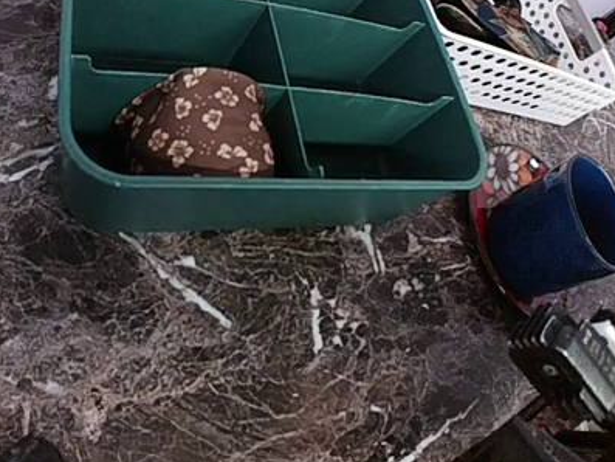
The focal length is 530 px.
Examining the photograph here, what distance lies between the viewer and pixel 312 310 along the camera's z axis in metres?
0.31

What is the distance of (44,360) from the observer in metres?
0.23

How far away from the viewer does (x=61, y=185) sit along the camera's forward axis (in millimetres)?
261

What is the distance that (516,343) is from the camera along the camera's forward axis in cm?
21.3

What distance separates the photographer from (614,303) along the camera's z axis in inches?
18.88

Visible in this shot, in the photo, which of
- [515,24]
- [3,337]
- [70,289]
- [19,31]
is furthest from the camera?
[515,24]

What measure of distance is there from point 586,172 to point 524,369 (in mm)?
211

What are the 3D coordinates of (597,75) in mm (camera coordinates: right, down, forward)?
(317, -161, 501)

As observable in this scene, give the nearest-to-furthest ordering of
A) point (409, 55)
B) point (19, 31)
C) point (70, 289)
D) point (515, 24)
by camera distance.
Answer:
point (70, 289) < point (19, 31) < point (409, 55) < point (515, 24)

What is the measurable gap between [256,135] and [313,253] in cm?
10.6

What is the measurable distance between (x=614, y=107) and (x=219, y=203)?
644mm

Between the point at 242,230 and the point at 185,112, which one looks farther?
the point at 242,230

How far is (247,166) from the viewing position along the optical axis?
0.23 metres

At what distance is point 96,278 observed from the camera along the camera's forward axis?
256mm

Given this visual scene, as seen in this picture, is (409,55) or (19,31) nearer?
(19,31)

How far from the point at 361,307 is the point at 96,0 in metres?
0.24

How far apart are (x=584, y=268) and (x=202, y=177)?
0.874 ft

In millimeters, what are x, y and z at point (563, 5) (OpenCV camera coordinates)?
(303, -254, 533)

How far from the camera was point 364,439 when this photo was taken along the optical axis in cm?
29.8

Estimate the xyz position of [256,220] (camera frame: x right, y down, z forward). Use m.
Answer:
(-0.027, -0.005, 0.283)

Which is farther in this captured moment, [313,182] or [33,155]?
[33,155]

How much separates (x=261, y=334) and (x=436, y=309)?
132mm

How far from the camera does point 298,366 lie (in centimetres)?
29.4
